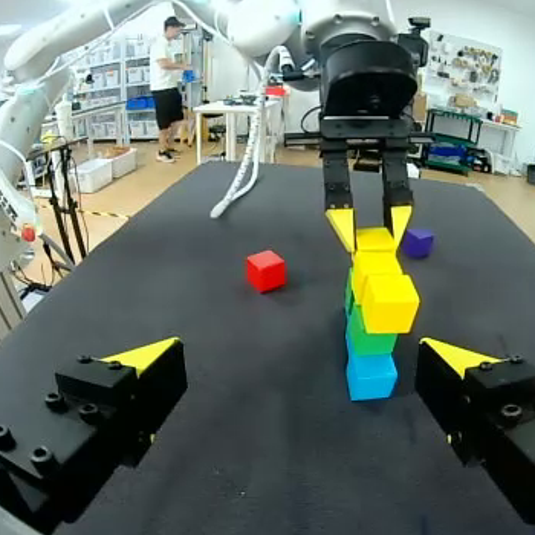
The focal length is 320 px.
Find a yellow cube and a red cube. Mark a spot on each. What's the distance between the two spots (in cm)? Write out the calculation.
Yellow cube: at (389, 303), depth: about 19.6 cm
Red cube: at (263, 268), depth: about 32.1 cm
Gap across the image: about 9.7 cm
Depth gap = 32.1 - 19.6 = 12.5 cm
Straight-line distance = sqrt(gap across the image^2 + depth gap^2) = sqrt(9.7^2 + 12.5^2) = 15.8 cm
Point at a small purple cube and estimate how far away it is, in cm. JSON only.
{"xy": [416, 242], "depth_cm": 40.7}
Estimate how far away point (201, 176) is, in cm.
64.5
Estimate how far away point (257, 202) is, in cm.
53.9
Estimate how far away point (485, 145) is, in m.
4.168
